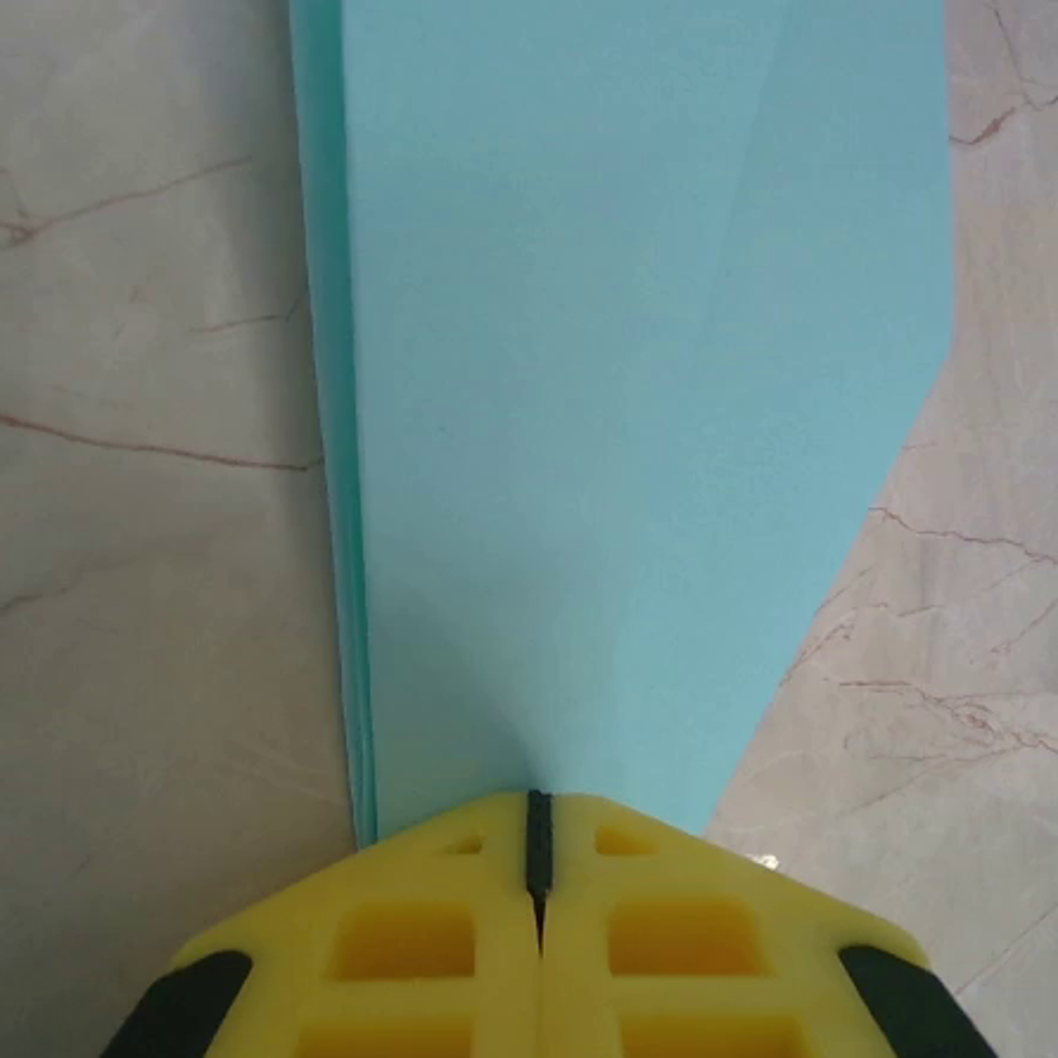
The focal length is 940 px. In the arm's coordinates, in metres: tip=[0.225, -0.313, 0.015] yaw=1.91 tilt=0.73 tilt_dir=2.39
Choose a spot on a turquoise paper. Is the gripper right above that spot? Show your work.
Turquoise paper: at (627, 198)
Spot straight below the gripper: (520, 836)
Gap right in the image: about 0.011 m
Gap up in the image: about 0.063 m
Image right, in the arm's axes = (cos(yaw), sin(yaw)) = (cos(1.91), sin(1.91)) = (-0.333, 0.943)
Image up, in the arm's axes = (-sin(yaw), cos(yaw)) = (-0.943, -0.333)
Move = gap right * image right + gap up * image up = 0.011 * (-0.333, 0.943) + 0.063 * (-0.943, -0.333) = (-0.063, -0.011) m
New position = tip + move = (0.225, -0.313) + (-0.063, -0.011) = (0.162, -0.324) m
Distance to move = sqrt((-0.063)^2 + (-0.011)^2) = 0.064 m
Lined up (within 0.02 m)? 0.064 >= 0.02, so no
